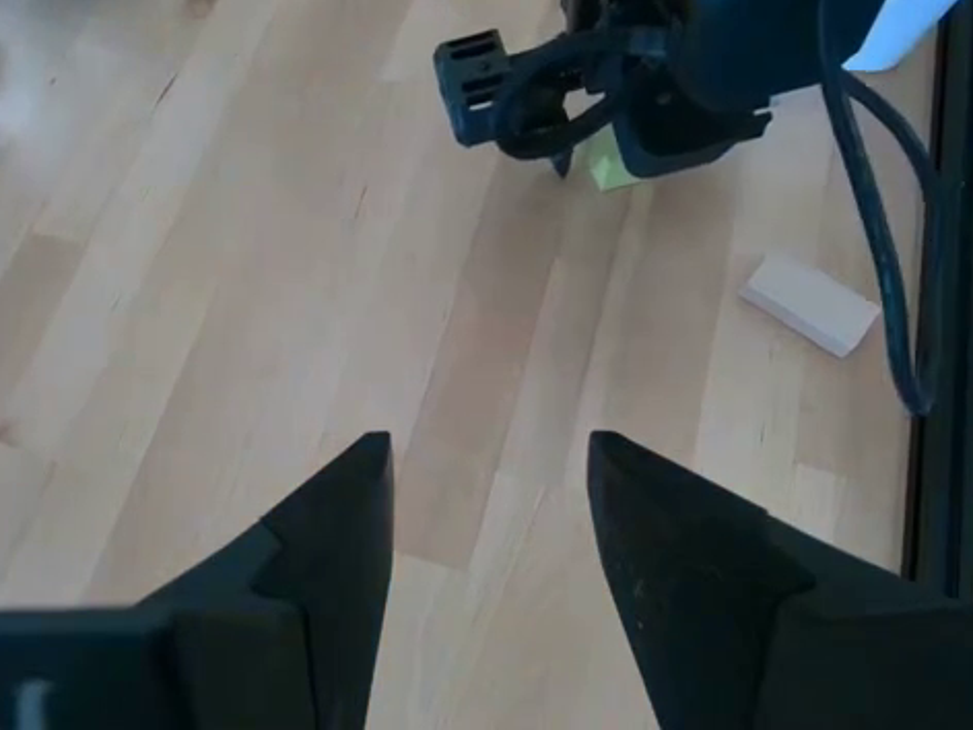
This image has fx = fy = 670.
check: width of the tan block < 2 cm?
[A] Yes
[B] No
B
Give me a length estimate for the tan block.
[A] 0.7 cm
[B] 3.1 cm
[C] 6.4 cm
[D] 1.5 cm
C
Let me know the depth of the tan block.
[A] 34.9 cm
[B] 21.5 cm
A
